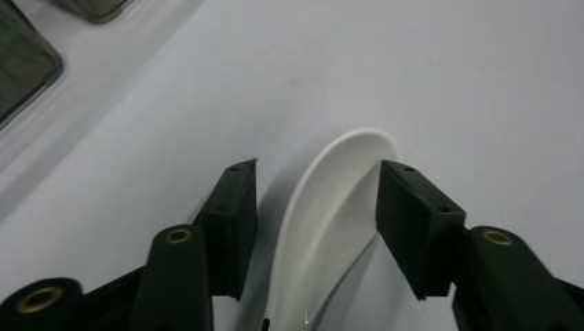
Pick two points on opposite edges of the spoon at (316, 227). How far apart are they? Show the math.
True size ≈ 2.8 cm
Edges: (284, 217), (368, 244)
Size in pixels = √((368 − 284)² + (244 − 217)²) = 88 px
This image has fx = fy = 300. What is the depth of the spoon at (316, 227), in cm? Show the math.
Distance = focal length × true size / size in pixels = 300 × 2.8 / 88 = 9.5 cm
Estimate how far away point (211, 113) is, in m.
0.128
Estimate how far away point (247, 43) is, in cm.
14.3
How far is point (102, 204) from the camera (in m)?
0.111
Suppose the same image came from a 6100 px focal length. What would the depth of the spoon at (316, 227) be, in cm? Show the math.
Distance = focal length × true size / size in pixels = 6100 × 2.8 / 88 = 194.1 cm
